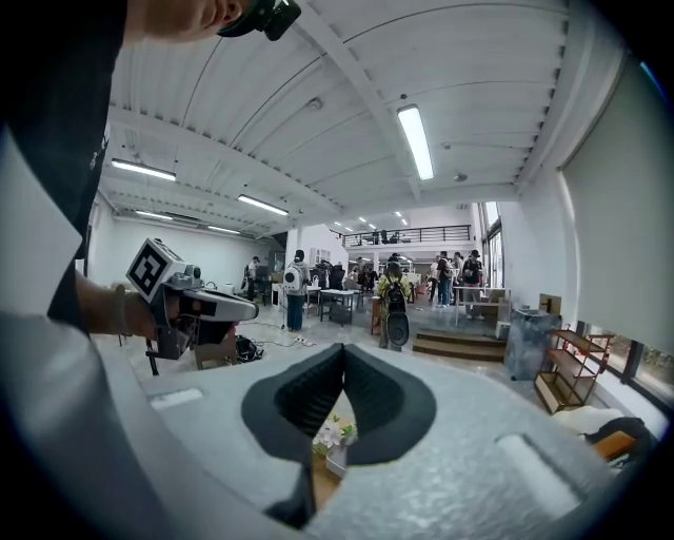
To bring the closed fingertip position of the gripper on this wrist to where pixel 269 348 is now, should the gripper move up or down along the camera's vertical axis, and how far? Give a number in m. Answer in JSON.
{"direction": "down", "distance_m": 1.281}

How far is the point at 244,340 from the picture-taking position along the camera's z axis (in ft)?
6.90

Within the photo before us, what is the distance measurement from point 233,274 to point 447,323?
6932 mm

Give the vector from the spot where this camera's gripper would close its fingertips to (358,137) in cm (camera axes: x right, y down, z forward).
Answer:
(26.5, -175.0, 167.3)

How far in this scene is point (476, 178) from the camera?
213.5cm

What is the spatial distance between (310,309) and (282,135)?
13.832ft

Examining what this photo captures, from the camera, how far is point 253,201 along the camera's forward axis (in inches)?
119.99

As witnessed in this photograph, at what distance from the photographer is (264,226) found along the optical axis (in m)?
5.42

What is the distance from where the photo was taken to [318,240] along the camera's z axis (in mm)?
5367

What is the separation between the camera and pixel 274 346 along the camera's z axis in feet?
7.83

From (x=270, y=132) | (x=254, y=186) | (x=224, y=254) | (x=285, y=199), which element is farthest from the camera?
(x=224, y=254)

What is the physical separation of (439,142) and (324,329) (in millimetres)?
3910

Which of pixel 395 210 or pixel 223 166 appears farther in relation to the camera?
pixel 395 210

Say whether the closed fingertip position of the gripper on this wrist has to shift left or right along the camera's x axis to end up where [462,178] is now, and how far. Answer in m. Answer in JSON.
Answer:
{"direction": "right", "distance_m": 1.725}

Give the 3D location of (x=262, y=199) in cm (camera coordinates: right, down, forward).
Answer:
(-196.9, -169.9, 372.7)

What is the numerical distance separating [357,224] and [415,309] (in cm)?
330.0

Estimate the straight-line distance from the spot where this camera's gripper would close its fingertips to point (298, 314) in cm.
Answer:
339.7

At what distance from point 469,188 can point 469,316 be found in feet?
9.47

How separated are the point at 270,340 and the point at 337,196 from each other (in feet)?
10.91

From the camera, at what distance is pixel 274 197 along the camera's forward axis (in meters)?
3.64

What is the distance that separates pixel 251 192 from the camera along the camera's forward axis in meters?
3.33

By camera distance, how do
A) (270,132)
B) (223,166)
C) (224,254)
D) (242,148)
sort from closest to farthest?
(270,132), (242,148), (223,166), (224,254)

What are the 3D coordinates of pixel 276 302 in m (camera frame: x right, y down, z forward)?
(-2.047, 1.190, 4.954)

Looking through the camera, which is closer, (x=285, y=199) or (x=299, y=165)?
(x=299, y=165)

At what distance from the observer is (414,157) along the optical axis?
1.58 m

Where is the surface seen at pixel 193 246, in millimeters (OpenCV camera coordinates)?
(-5229, -697, 4539)

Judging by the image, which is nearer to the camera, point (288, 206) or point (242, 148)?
point (242, 148)
